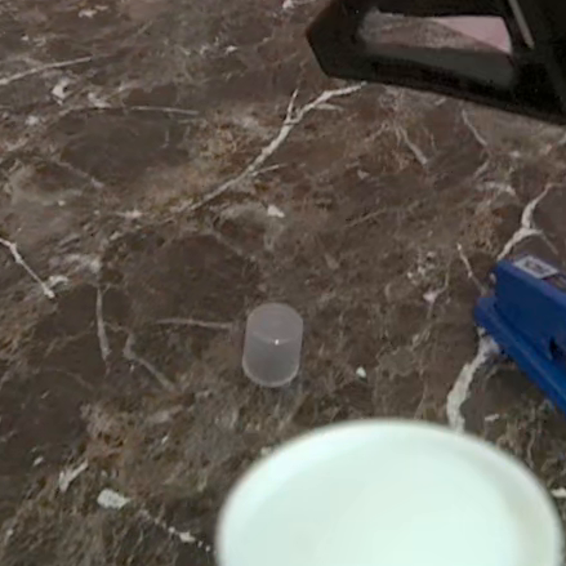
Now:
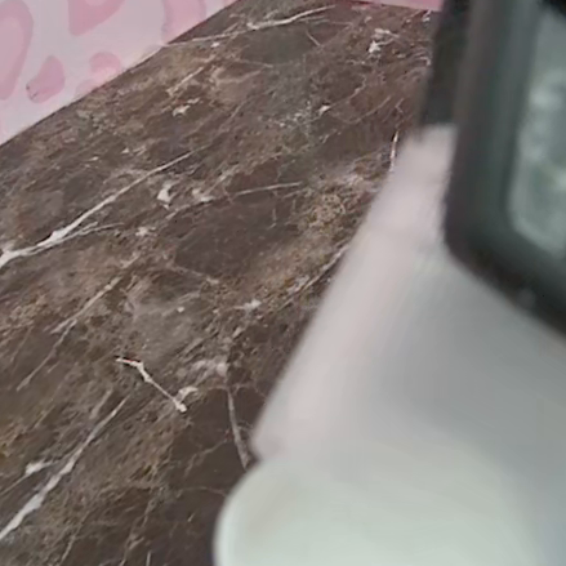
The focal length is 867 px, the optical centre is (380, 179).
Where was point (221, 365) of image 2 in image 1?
[94, 263]
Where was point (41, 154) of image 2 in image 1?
out of view
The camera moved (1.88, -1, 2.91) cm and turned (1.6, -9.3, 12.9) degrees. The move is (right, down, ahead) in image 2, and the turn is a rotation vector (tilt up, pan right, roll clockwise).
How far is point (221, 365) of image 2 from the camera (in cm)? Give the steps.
Same point in image 1: (94, 263)
Lens distortion: small, but non-square pixels can throw off triangulation
Depth ≈ 41.5 cm
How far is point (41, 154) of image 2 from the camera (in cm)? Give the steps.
Same point in image 1: out of view, so can't triangulate
Depth ≈ 61.2 cm
